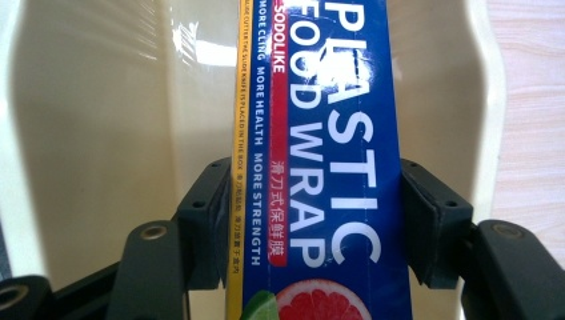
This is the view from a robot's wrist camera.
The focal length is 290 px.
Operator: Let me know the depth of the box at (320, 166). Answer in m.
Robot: Approximately 0.089 m.
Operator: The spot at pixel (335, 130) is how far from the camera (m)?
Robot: Close to 0.091 m.
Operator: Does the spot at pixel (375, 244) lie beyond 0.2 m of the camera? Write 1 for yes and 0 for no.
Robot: 0
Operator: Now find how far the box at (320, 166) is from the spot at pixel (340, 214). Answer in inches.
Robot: They're about 0.6 in apart.
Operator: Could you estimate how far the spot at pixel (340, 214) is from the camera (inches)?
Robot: The spot at pixel (340, 214) sits about 3.4 in away.
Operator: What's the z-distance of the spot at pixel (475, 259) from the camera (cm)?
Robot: Roughly 6.5 cm.
